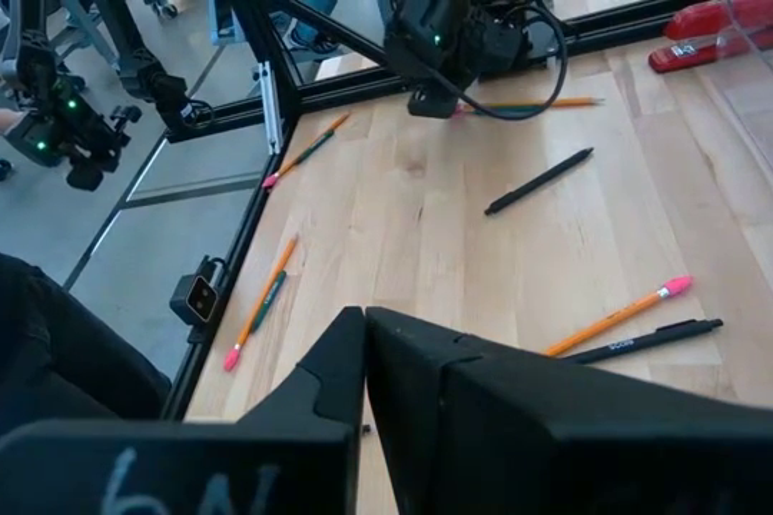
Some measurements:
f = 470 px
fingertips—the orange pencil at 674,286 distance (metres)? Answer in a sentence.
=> From the end effector fingertips to the orange pencil at 674,286 it is 0.399 m.
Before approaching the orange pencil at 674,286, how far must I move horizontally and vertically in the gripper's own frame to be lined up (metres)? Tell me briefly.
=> It's 0.288 m right and 0.105 m down.
